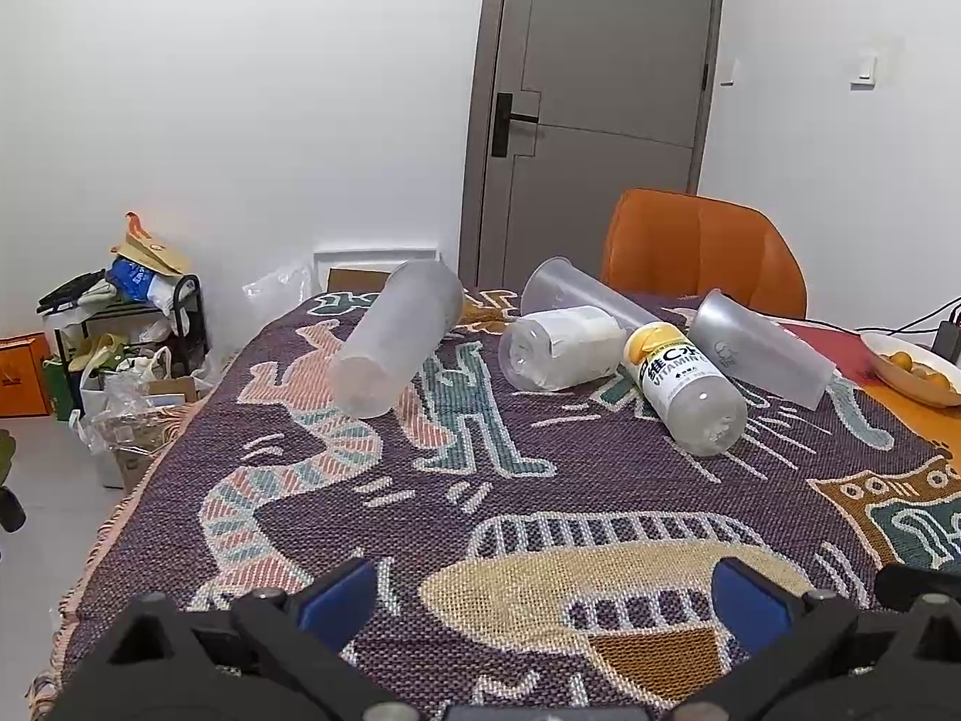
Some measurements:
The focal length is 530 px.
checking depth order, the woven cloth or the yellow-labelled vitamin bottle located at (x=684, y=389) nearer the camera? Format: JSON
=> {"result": "woven cloth"}
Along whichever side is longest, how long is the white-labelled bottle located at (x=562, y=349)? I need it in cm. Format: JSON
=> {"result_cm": 11.1}
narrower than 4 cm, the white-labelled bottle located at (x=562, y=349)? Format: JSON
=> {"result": false}
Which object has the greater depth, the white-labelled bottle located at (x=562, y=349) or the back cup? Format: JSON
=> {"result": "back cup"}
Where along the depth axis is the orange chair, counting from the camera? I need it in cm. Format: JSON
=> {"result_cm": 101.2}
